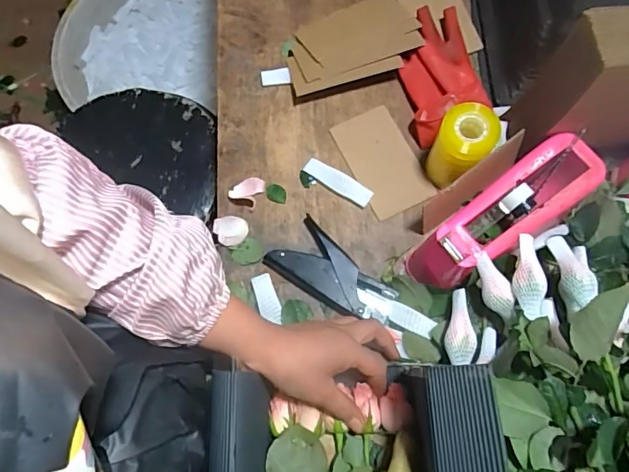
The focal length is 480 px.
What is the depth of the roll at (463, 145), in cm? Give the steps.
Opposite edges: (426, 175), (498, 117)
Real span ≈ 10.3 cm
Span in the image = √((498 − 426)² + (175 − 117)²) = 92 px
Depth = focal length × real span ÷ span in the image = 480 × 10.3 ÷ 92 = 53.7 cm
